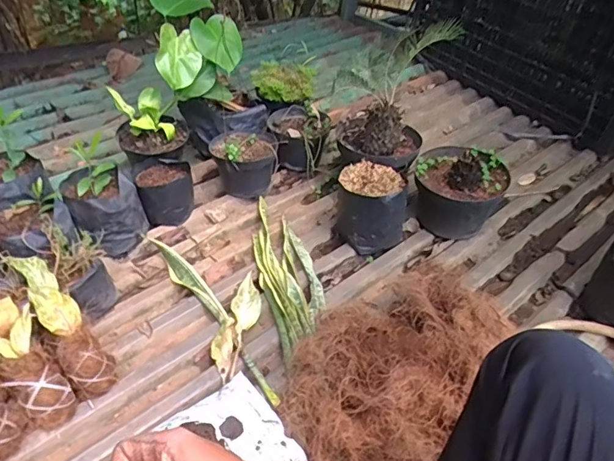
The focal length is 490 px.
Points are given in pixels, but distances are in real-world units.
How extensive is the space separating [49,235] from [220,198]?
0.425m

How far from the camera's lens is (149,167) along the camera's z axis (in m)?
1.162

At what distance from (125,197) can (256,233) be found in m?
0.299

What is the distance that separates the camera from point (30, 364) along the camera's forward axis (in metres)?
0.761

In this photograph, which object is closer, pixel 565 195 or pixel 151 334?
pixel 151 334

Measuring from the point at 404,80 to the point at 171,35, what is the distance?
102.9cm

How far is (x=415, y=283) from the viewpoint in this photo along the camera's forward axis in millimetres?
947

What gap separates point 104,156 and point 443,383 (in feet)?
3.565

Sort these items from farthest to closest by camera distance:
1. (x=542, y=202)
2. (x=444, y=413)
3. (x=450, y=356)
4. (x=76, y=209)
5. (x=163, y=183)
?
(x=542, y=202), (x=163, y=183), (x=76, y=209), (x=450, y=356), (x=444, y=413)

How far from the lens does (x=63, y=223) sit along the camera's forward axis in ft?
3.329

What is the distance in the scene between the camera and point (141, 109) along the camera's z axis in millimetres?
1167

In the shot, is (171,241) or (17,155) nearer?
(17,155)

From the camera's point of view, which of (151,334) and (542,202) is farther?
(542,202)

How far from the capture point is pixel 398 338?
0.824 metres

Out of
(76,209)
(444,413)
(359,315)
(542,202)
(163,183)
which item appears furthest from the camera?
(542,202)

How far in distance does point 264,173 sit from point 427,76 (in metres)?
0.989

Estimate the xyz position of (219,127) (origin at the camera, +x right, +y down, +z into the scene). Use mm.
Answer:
(-232, -273, 1298)

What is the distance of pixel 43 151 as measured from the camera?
4.429 ft

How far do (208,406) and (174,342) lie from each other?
221mm

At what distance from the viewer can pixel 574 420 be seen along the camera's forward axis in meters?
0.401

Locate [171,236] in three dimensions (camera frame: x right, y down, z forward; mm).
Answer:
(-320, 15, 1155)

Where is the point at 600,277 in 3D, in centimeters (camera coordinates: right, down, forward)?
(57.3, 9.1, 95.5)

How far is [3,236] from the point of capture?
3.143 feet
